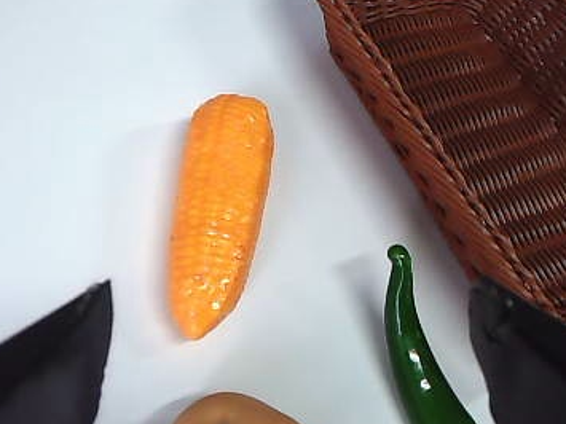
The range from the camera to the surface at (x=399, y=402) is 38 cm.
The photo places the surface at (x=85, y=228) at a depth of 38 cm.
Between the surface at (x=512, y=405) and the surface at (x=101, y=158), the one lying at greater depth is the surface at (x=101, y=158).
